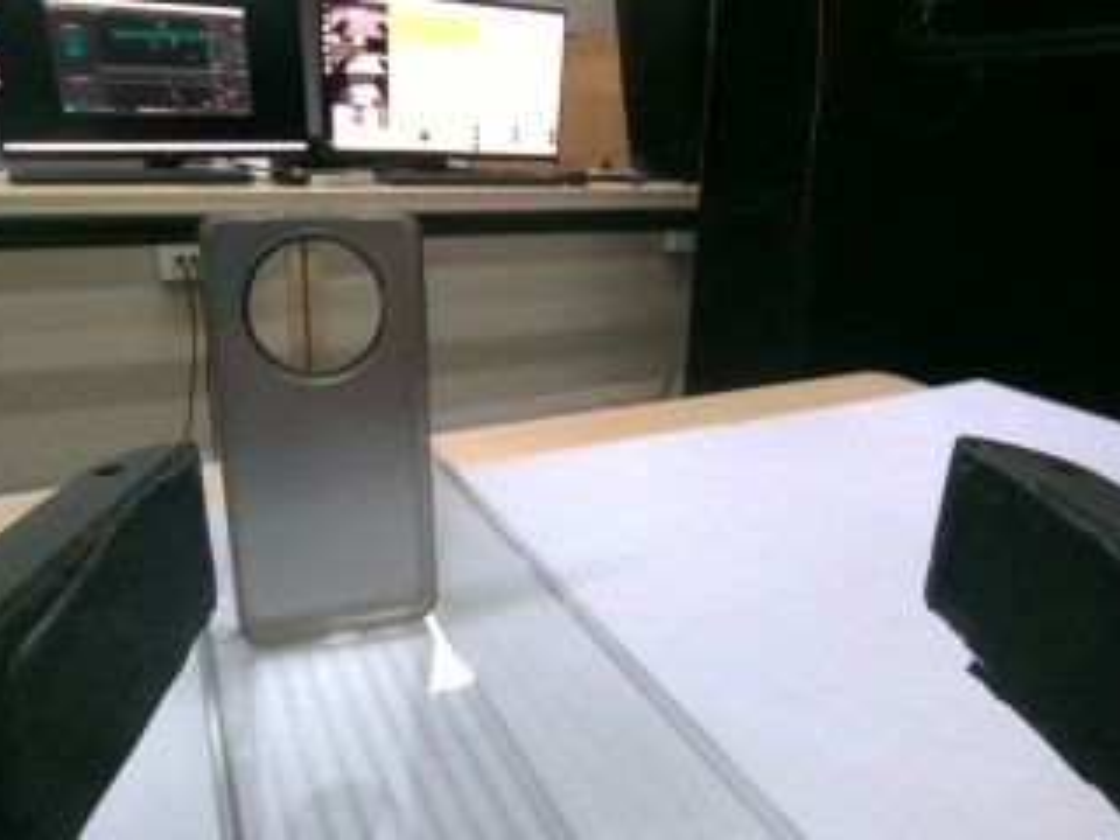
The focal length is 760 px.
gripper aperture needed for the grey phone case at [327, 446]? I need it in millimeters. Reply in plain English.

I'd estimate 77 mm.

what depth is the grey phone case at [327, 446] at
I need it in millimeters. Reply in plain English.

It's roughly 291 mm from the lens.

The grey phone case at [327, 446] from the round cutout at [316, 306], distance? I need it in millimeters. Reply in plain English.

approx 1280 mm

